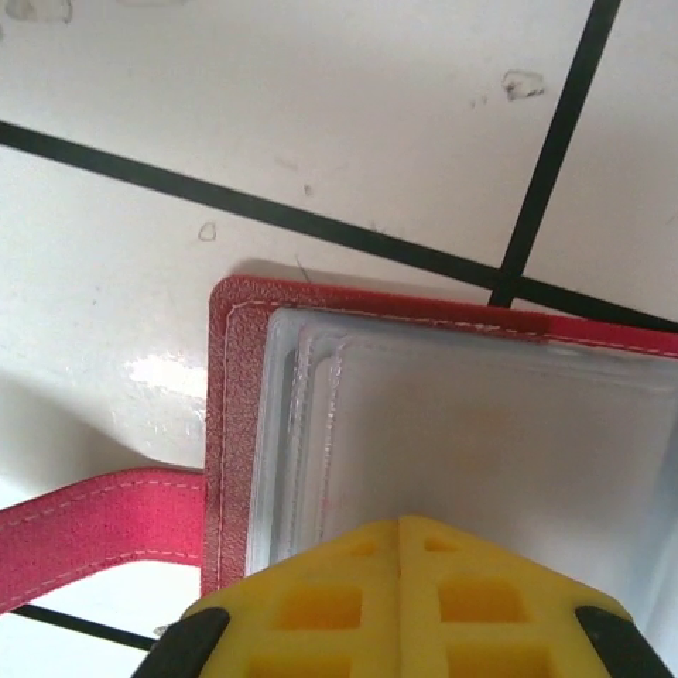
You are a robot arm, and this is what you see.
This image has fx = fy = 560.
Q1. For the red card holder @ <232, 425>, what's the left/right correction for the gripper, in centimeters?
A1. left: 3.1 cm

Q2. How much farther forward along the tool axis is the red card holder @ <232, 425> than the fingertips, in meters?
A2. 0.018 m

